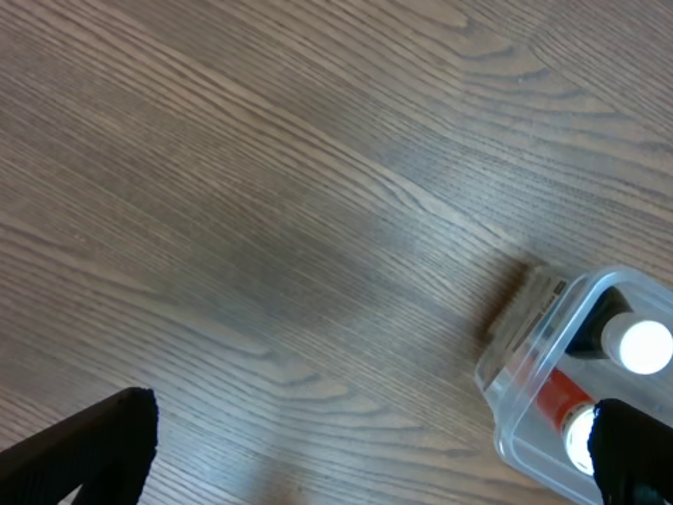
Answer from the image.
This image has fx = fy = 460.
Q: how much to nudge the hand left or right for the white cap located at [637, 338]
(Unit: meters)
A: Right: 0.140 m.
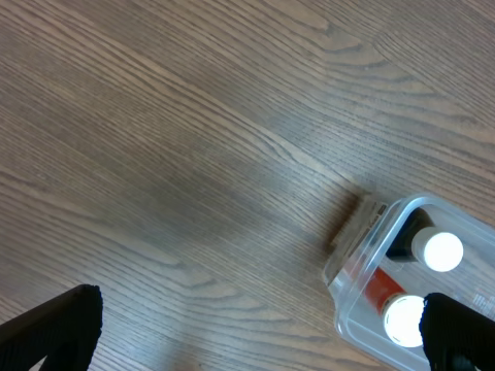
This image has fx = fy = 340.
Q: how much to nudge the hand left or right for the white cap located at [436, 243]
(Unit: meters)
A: Right: 0.129 m.
